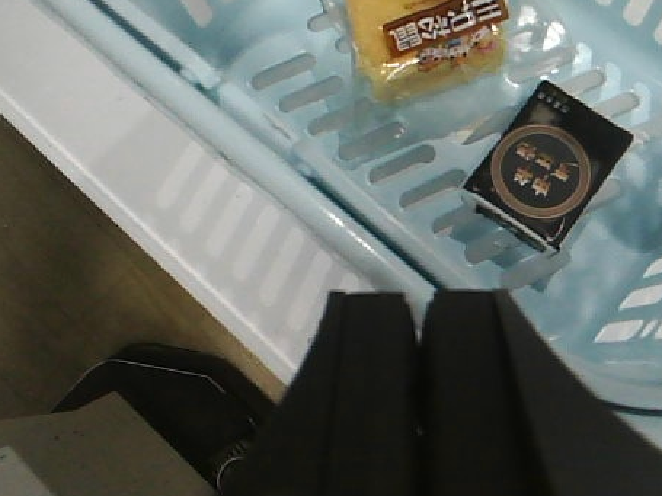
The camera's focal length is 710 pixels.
Input: If image x increased to the left instead, would the x of the bread at (425, 34) minus the x of the tissue at (549, 163) be positive or negative?
a. positive
b. negative
Output: a
Input: To approach the tissue at (549, 163) from the side facing the bread at (425, 34), do I come in from the right or left, in the camera view?
a. right
b. left
Output: b
